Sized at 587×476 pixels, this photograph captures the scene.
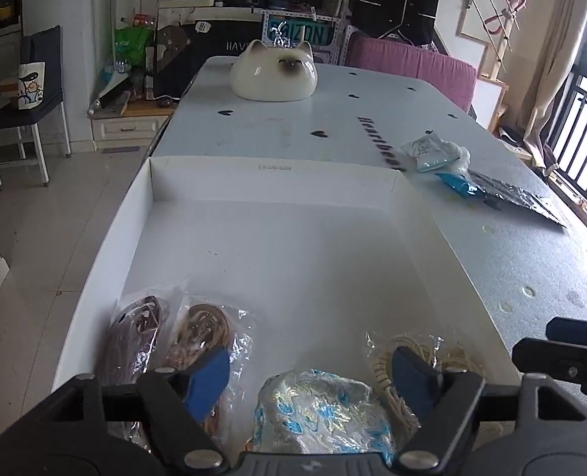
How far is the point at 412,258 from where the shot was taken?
34.0 centimetres

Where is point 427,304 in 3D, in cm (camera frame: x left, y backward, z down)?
(-11.4, -29.5, 5.6)

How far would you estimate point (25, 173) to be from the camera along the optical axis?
5.717ft

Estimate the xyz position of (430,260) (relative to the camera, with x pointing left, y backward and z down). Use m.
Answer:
(-0.122, -0.309, 0.019)

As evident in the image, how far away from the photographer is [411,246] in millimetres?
344

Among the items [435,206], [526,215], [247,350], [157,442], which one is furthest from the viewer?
[526,215]

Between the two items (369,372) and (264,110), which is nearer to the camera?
(369,372)

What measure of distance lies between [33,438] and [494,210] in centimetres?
53.0

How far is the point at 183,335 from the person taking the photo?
230 mm

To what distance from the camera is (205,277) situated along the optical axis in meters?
0.29

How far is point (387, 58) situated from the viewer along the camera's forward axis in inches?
67.06

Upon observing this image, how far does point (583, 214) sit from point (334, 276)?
2688 millimetres

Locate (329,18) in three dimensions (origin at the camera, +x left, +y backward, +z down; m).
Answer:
(-0.178, -1.707, -1.186)

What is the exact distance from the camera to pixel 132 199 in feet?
0.98

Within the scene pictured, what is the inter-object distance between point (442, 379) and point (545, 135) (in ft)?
10.45

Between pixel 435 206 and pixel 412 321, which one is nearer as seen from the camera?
pixel 412 321

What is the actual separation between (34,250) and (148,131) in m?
0.98

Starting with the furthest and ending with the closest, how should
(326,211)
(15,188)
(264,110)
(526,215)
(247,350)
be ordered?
(15,188)
(264,110)
(526,215)
(326,211)
(247,350)

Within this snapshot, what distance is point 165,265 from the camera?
11.69 inches

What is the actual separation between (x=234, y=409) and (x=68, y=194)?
1.83 meters

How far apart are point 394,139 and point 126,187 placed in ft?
4.88

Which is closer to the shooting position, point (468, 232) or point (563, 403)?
point (563, 403)

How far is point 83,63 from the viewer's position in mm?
1638
